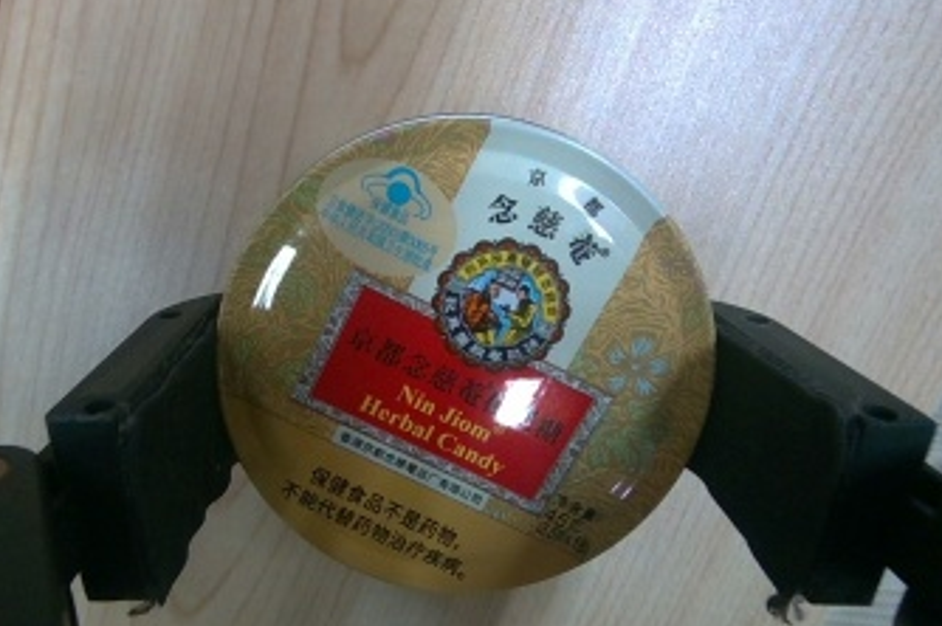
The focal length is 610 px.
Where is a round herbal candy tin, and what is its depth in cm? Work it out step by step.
Location: (466, 320)
Endpoints: (221, 353), (712, 353)
Apparent size = 712 - 221 = 491 px
Real size ~ 6.8 cm
Depth = focal length * real size / apparent size = 610 * 6.8 / 491 = 8.4 cm
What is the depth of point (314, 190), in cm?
7.9
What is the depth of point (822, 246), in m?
0.11
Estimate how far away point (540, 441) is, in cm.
8.6
